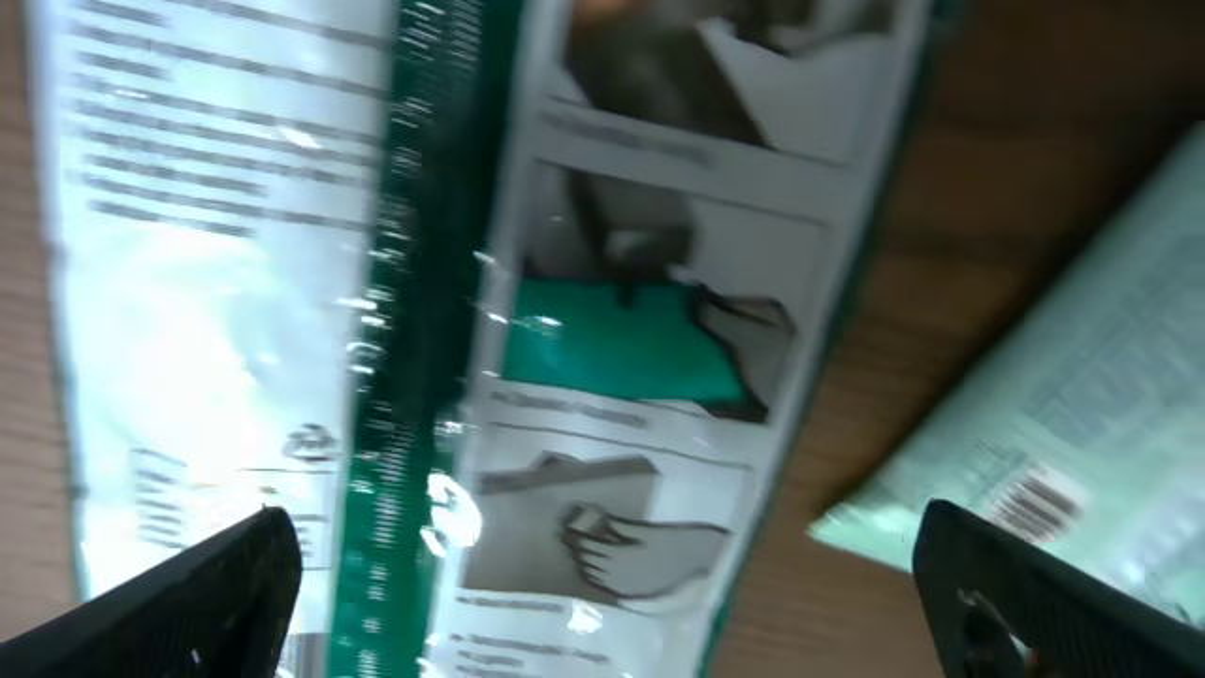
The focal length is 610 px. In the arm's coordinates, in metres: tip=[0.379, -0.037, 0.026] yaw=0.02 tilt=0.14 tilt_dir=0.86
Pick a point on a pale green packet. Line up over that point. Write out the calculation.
Pale green packet: pixel (1057, 445)
Where the gripper would land: (581, 446)
Offset right in the image ≈ 0.093 m
Offset up in the image ≈ 0.006 m
Image right, in the arm's axes = (cos(yaw), sin(yaw)) = (cos(0.02), sin(0.02)) = (1.000, 0.020)
Image up, in the arm's axes = (-sin(yaw), cos(yaw)) = (-0.020, 1.000)
Move = offset right × image right + offset up × image up = 0.093 × (1.000, 0.020) + 0.006 × (-0.020, 1.000) = (0.093, 0.008) m
Target = tip + move = (0.379, -0.037) + (0.093, 0.008) = (0.472, -0.029) m
Length of the move = √(0.093² + 0.008²) = 0.093 m
Lined up to begin with (within 0.02 m)? 0.093 ≥ 0.02, so no
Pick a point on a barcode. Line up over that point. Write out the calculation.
Barcode: pixel (1040, 507)
Where the gripper would land: (581, 446)
Offset right in the image ≈ 0.092 m
Offset up in the image ≈ -0.008 m
Image right, in the arm's axes = (cos(yaw), sin(yaw)) = (cos(0.02), sin(0.02)) = (1.000, 0.020)
Image up, in the arm's axes = (-sin(yaw), cos(yaw)) = (-0.020, 1.000)
Move = offset right × image right + offset up × image up = 0.092 × (1.000, 0.020) + (-0.008) × (-0.020, 1.000) = (0.092, -0.006) m
Target = tip + move = (0.379, -0.037) + (0.092, -0.006) = (0.471, -0.043) m
Length of the move = √(0.092² + (-0.006)²) = 0.092 m
Lined up to begin with (within 0.02 m)? 0.092 ≥ 0.02, so no
